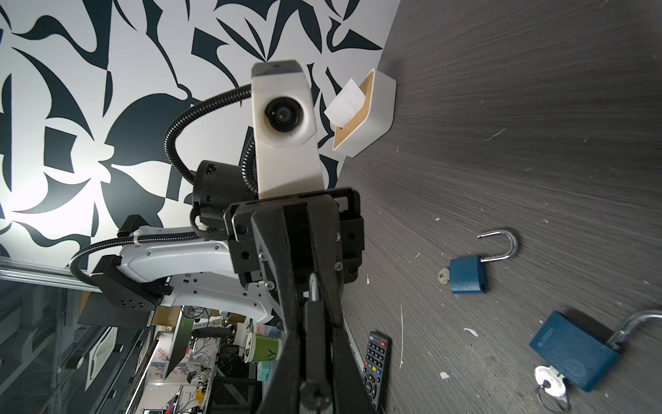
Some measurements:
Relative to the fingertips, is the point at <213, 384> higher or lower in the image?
In the image, the point at <213, 384> appears lower than the fingertips.
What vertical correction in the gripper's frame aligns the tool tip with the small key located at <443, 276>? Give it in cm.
You'd move 11.2 centimeters down.
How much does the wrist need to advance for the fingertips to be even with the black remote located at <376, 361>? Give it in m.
Approximately 0.154 meters.
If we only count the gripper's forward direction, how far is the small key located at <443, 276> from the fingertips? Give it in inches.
The small key located at <443, 276>: 6.3 inches.
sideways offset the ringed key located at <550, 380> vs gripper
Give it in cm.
I'd say 18.6 centimeters right.
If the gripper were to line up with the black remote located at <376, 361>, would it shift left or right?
From what I can see, right.
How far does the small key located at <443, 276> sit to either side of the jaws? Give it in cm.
It's 16.1 centimeters right.
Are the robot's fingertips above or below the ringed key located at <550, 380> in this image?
In the image, the robot's fingertips are above the ringed key located at <550, 380>.
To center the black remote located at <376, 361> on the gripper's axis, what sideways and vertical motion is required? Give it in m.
You'd move 0.094 meters right and 0.263 meters down.
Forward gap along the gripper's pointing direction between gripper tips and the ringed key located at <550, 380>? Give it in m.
Something like 0.043 meters.
